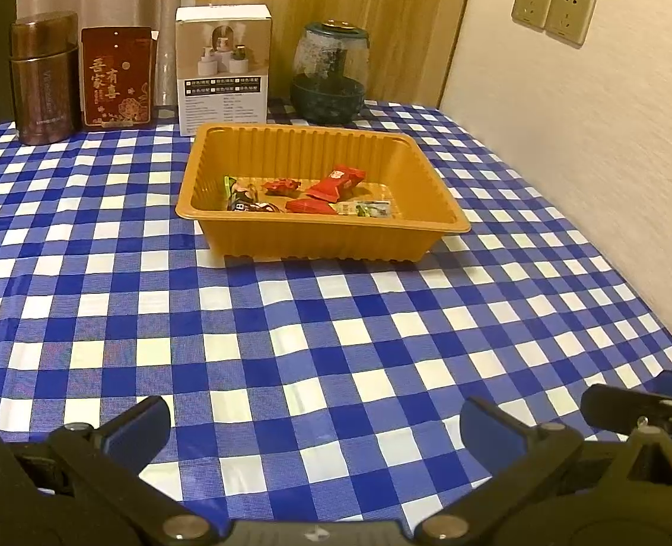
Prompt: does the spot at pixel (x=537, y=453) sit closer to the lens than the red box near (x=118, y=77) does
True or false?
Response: true

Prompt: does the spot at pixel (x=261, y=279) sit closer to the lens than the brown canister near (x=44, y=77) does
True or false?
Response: true

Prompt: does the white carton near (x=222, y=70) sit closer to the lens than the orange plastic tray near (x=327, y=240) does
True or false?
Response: false

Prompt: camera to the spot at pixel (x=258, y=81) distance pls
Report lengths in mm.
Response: 602 millimeters

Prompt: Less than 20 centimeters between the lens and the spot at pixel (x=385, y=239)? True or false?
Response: false

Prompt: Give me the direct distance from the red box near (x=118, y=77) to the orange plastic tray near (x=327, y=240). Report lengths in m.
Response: 0.430 meters

